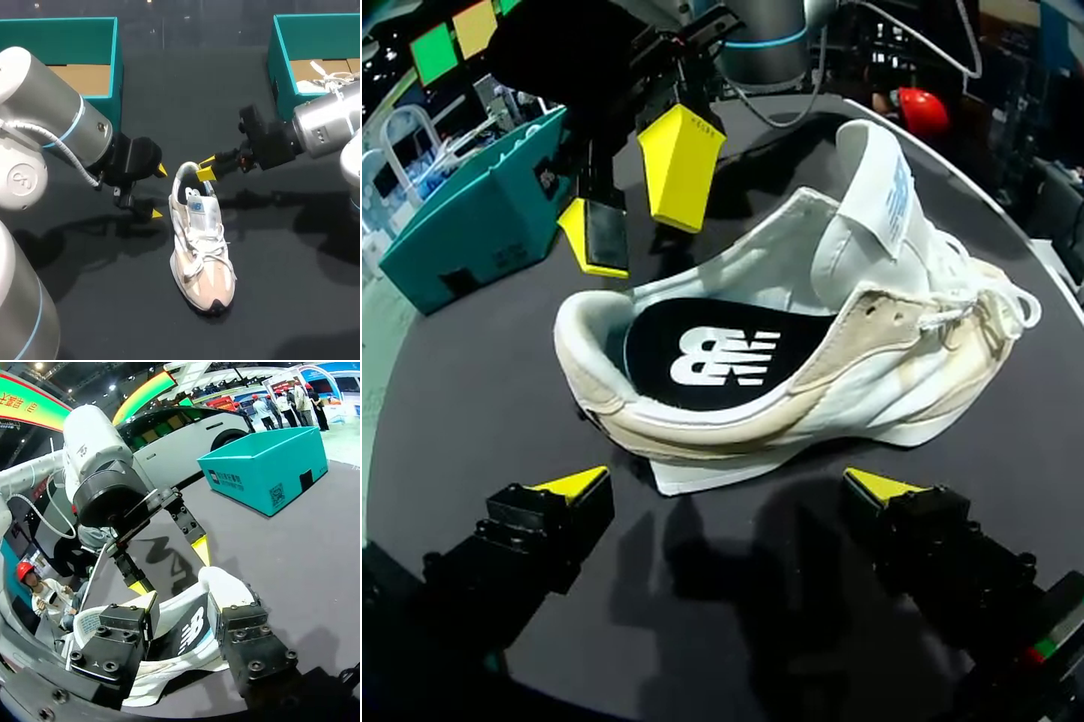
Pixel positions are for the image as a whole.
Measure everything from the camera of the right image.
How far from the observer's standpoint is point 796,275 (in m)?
0.153

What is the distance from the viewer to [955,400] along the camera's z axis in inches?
5.51

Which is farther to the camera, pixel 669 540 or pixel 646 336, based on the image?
pixel 669 540

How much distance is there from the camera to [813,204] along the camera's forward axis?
11.9 centimetres

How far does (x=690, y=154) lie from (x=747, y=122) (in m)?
0.583

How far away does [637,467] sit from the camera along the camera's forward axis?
0.639 feet

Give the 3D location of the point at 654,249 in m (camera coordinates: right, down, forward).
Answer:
(-0.071, -0.114, 0.307)

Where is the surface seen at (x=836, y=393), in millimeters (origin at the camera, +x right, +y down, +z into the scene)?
(42, 12, 112)

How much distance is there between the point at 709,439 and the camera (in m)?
0.117

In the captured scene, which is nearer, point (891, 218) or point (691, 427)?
point (891, 218)

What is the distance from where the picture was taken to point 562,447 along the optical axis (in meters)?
0.209

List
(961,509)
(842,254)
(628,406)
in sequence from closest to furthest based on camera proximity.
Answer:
(961,509), (842,254), (628,406)

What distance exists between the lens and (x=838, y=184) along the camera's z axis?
12.99 inches

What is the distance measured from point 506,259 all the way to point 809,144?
0.471m

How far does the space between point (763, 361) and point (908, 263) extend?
0.266ft

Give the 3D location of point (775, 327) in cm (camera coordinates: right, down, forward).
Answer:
(2.7, -1.7, 16.2)

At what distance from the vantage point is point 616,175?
17.41 inches

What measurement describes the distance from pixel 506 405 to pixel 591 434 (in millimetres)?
104

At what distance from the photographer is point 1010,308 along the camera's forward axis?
12.1 cm

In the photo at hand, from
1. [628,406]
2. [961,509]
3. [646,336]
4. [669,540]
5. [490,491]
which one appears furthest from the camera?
[490,491]

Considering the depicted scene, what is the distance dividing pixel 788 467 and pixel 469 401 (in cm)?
30.9

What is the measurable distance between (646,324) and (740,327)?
4.6 centimetres
